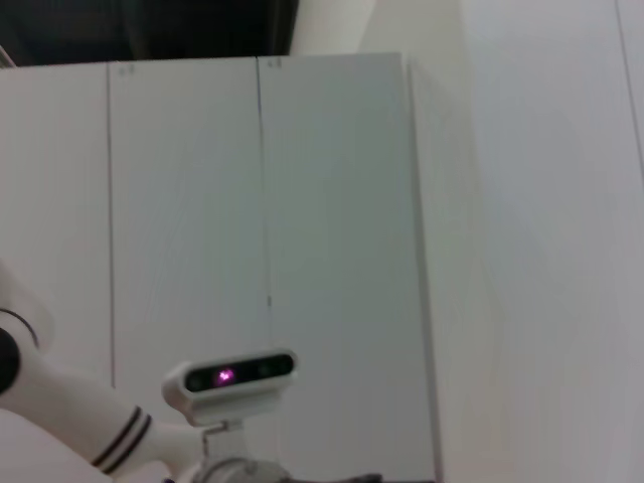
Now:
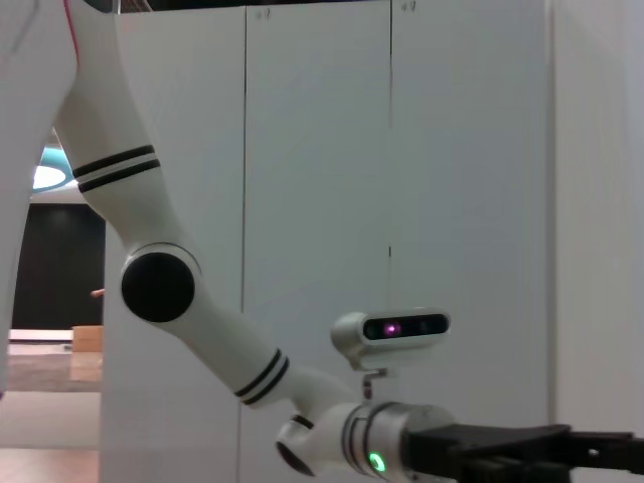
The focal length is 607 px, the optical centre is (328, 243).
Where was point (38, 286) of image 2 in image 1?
out of view
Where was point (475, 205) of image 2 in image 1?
[351, 255]
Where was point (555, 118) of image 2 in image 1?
[419, 168]
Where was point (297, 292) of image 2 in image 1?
[174, 356]
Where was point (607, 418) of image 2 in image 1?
[487, 457]
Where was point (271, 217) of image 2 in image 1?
[143, 279]
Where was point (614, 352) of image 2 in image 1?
[487, 391]
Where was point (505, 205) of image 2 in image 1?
[380, 253]
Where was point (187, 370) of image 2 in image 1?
[53, 454]
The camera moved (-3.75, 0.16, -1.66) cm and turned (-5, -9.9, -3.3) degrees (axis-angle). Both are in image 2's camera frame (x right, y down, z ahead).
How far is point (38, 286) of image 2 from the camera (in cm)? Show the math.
Same point in image 1: out of view, so can't triangulate
Depth by eye ≈ 422.8 cm
